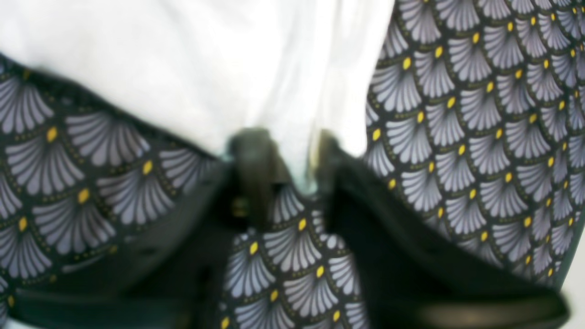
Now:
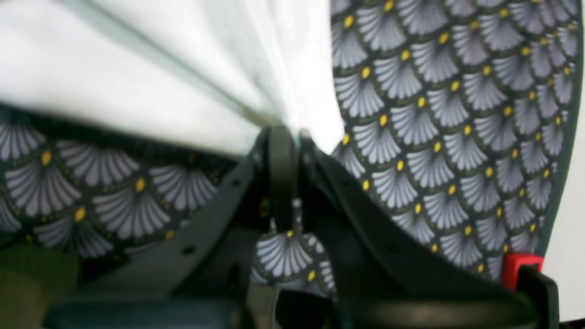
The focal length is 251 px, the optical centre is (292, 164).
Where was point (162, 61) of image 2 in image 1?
out of view
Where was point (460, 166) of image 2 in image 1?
out of view
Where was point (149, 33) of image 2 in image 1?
out of view
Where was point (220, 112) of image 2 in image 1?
out of view
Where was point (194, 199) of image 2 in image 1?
out of view
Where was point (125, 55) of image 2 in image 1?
out of view
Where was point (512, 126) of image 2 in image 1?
out of view
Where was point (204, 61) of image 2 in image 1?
out of view
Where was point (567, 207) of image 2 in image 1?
out of view
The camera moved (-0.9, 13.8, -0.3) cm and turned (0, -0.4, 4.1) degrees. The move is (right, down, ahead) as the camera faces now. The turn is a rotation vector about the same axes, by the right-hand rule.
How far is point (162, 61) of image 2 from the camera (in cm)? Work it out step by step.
Same point in image 1: out of view, so can't triangulate
Estimated depth: about 10.8 cm
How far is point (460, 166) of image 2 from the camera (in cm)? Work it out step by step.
Same point in image 1: out of view, so can't triangulate
Estimated depth: about 16.1 cm
